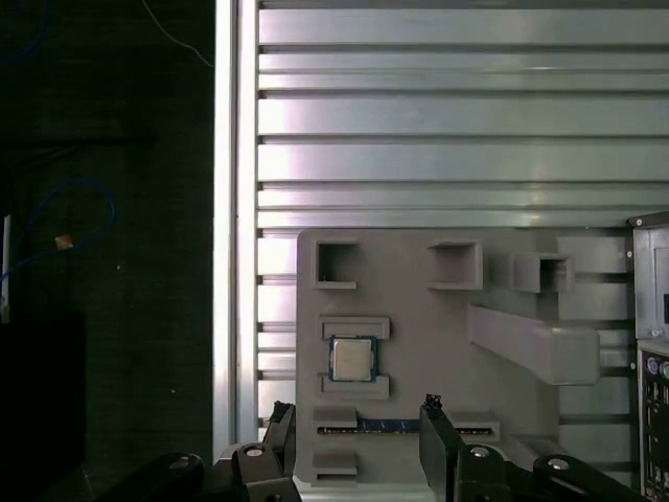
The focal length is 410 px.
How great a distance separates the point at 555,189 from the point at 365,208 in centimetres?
16.4

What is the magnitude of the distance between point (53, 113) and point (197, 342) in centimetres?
80.0

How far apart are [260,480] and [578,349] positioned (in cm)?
17.5

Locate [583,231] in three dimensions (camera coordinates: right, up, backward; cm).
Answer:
(21.3, 2.1, -35.2)

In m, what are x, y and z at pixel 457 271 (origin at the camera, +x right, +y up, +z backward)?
(0.101, -0.013, -0.341)

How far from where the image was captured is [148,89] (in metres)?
1.212

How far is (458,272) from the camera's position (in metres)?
0.339

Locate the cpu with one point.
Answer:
(351, 359)

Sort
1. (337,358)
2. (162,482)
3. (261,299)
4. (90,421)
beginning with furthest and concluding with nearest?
(90,421) → (261,299) → (337,358) → (162,482)

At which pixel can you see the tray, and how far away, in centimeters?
[440,345], 34.1 centimeters

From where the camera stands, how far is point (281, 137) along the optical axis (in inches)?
14.01

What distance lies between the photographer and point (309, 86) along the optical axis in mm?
356

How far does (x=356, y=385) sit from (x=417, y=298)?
8.6 centimetres

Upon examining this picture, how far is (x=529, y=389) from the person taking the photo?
0.341 m

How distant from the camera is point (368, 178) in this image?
353mm

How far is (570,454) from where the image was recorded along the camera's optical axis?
13.58 inches

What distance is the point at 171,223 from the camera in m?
1.201

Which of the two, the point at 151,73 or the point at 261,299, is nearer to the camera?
the point at 261,299

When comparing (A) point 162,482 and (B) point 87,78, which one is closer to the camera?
(A) point 162,482
